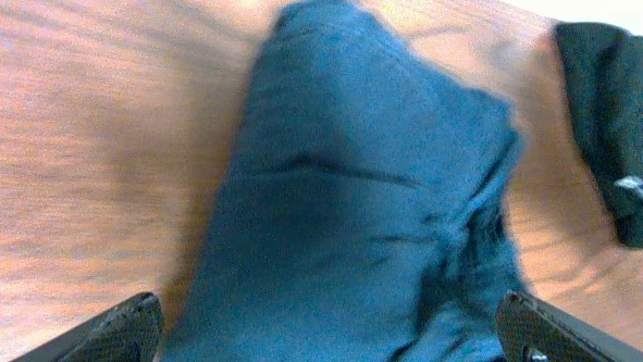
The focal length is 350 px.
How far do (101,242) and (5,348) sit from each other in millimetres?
58

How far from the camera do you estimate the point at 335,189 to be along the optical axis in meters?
0.227

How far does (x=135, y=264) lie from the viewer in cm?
19.5

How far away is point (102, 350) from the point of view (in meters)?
0.074

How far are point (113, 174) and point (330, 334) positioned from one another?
0.152 m

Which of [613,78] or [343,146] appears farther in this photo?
[613,78]

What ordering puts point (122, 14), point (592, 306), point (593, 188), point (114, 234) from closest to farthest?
1. point (114, 234)
2. point (122, 14)
3. point (592, 306)
4. point (593, 188)

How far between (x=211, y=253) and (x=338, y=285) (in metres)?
0.075

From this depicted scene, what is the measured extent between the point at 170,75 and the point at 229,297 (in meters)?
0.144

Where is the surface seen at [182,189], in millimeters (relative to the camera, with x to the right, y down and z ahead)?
(-84, 5, 215)

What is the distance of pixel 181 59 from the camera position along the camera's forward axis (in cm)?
23.5

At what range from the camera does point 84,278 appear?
18.3cm

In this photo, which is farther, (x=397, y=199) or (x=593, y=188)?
(x=593, y=188)

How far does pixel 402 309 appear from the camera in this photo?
0.222 metres

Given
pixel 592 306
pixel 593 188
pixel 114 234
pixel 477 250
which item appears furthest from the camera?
pixel 593 188

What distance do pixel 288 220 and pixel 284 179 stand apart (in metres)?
0.025

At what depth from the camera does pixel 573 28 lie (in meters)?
0.444

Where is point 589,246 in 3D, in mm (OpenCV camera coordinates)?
(290, 71, 370)

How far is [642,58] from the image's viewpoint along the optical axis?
438 mm

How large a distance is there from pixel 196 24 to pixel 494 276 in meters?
0.290

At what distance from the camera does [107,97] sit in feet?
0.689

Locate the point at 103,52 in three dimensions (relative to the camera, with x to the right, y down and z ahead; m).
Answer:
(-0.131, -0.077, 0.216)

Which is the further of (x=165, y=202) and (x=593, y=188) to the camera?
(x=593, y=188)
